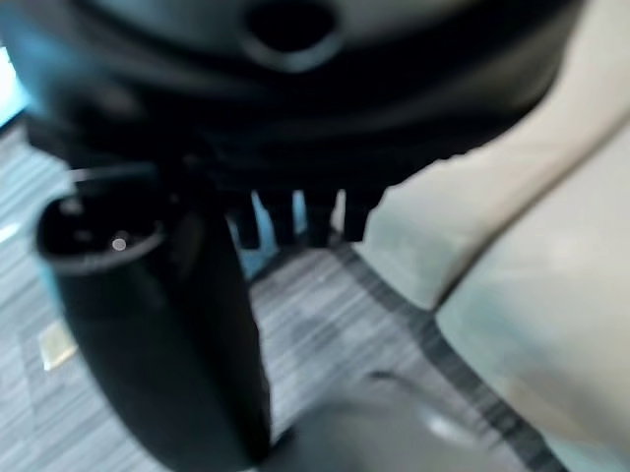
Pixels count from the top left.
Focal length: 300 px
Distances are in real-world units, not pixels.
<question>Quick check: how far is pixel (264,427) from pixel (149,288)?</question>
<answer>About 6cm.</answer>
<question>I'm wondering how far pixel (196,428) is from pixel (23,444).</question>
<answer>About 102cm.</answer>
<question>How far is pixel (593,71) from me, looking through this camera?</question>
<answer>About 19cm.</answer>
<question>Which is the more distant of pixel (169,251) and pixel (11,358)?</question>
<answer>Pixel (11,358).</answer>
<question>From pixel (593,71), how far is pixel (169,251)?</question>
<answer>About 28cm.</answer>
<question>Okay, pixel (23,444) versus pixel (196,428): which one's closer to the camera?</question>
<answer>Pixel (196,428).</answer>
